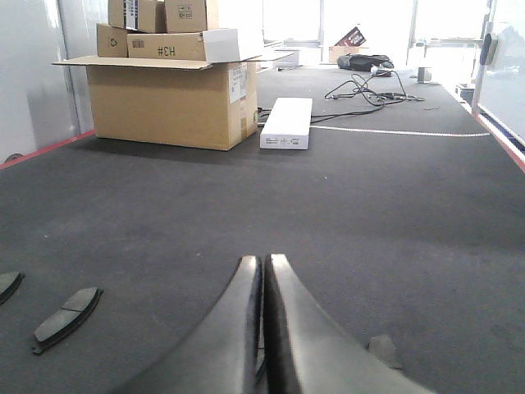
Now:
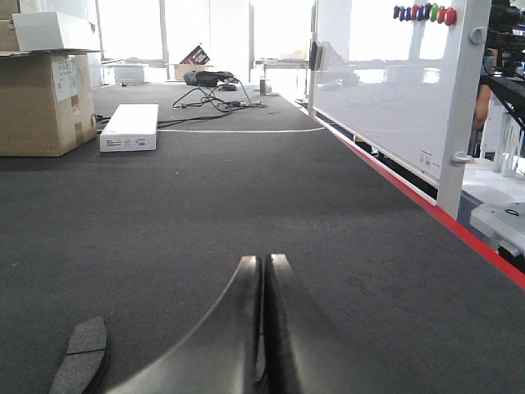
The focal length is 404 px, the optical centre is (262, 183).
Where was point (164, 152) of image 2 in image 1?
[315, 152]
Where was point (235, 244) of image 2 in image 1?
[377, 266]
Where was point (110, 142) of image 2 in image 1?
[269, 140]
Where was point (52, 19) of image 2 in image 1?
[233, 35]
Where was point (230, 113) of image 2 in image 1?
[383, 108]
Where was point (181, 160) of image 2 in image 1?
[331, 163]
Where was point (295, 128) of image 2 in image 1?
[454, 131]
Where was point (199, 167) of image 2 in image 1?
[347, 173]
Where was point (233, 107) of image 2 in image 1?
[386, 100]
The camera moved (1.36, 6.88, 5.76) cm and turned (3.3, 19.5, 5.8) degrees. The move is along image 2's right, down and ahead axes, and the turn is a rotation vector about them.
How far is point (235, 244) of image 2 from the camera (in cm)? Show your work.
Match in image 1: (377, 266)
Lens distortion: small
Corrected for the turn = (377, 266) rotated by (-3.3, -19.5, -5.8) degrees = (246, 282)
Parallax in y = 282 - 244 = 38 px
Pixels from centre = 282 - 183 = 99 px
Depth = (focal length · move down - pixels from centre · move ahead) / parallax = (404 · 6.88 - 99 · 5.76) / 38 = (2779.52 - 570.24) / 38 = 2209.28 / 38 = 58.1 cm
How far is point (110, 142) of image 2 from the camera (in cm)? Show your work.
Match in image 1: (269, 140)
Lens distortion: small
Corrected for the turn = (269, 140) rotated by (-3.3, -19.5, -5.8) degrees = (124, 169)
Parallax in y = 169 - 142 = 27 px
Pixels from centre = 169 - 183 = -14 px
Depth = (focal length · move down - pixels from centre · move ahead) / parallax = (404 · 6.88 - (-14) · 5.76) / 27 = (2779.52 - (-80.64)) / 27 = 2860.16 / 27 = 105.9 cm
